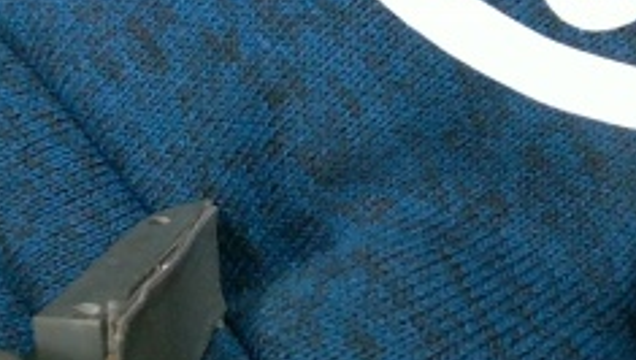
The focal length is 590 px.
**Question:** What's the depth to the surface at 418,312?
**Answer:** 91 mm

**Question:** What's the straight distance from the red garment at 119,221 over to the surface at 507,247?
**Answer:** This photo doesn't show any red garment.

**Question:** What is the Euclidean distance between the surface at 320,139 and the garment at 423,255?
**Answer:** 27 mm

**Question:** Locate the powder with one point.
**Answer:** I can't see the powder here.

